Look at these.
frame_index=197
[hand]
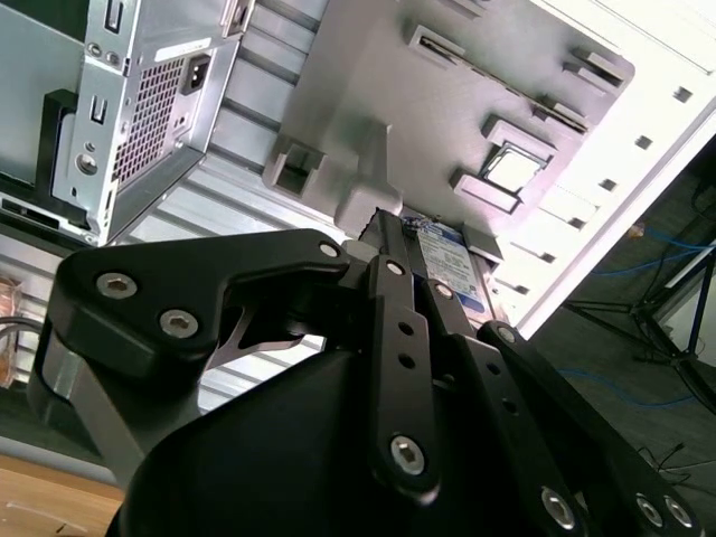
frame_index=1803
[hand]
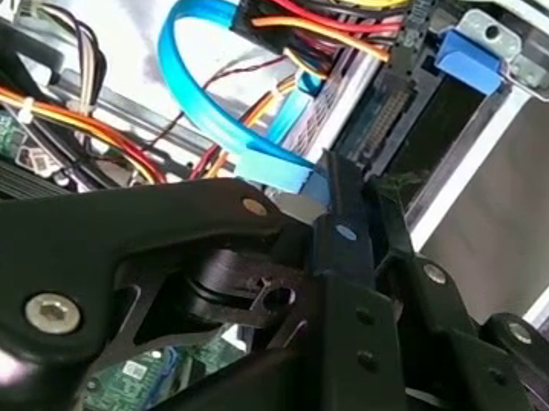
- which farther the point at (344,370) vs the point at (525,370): The point at (525,370).
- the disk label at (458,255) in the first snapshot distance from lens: 33.8cm.
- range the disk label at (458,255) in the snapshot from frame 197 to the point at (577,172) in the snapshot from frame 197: 12.7cm.
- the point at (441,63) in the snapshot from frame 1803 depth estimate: 15.2cm.
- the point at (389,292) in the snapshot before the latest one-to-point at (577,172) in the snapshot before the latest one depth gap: 25.2cm.
